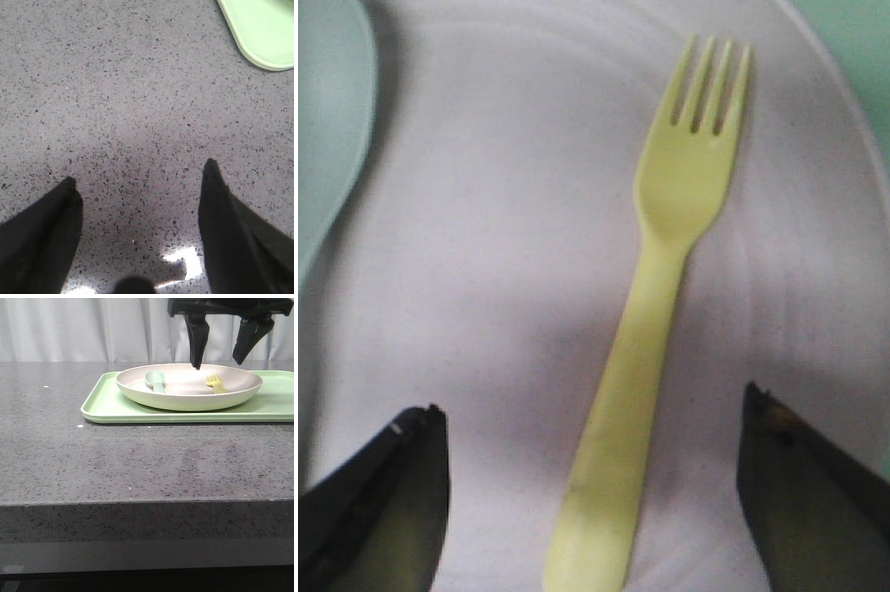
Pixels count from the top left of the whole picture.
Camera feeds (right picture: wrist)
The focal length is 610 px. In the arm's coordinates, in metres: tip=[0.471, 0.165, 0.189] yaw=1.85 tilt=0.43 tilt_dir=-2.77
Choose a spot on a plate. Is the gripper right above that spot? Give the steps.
Plate: at (486, 247)
Where the gripper would land: (601, 408)
Offset right in the picture ≈ -0.032 m
Offset up in the picture ≈ 0.047 m
Picture right, in the arm's axes = (cos(yaw), sin(yaw)) = (cos(1.85), sin(1.85)) = (-0.276, 0.961)
Picture up, in the arm's axes = (-sin(yaw), cos(yaw)) = (-0.961, -0.276)
Move = offset right × picture right + offset up × picture up = -0.032 × (-0.276, 0.961) + 0.047 × (-0.961, -0.276) = (-0.036, -0.044) m
Goal = tip + move = (0.471, 0.165) + (-0.036, -0.044) = (0.435, 0.121) m
Length of the move = √((-0.036)² + (-0.044)²) = 0.057 m
Lined up (within 0.02 m)? 0.057 ≥ 0.02, so no
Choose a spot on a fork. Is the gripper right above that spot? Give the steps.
Fork: at (651, 326)
Where the gripper would land: (601, 408)
Offset right in the picture ≈ 0.015 m
Offset up in the picture ≈ 0.023 m
Picture right, in the arm's axes = (cos(yaw), sin(yaw)) = (cos(1.85), sin(1.85)) = (-0.276, 0.961)
Picture up, in the arm's axes = (-sin(yaw), cos(yaw)) = (-0.961, -0.276)
Move = offset right × picture right + offset up × picture up = 0.015 × (-0.276, 0.961) + 0.023 × (-0.961, -0.276) = (-0.026, 0.008) m
Goal = tip + move = (0.471, 0.165) + (-0.026, 0.008) = (0.445, 0.173) m
Length of the move = √((-0.026)² + 0.008²) = 0.027 m
Lined up (within 0.02 m)? 0.027 ≥ 0.02, so no
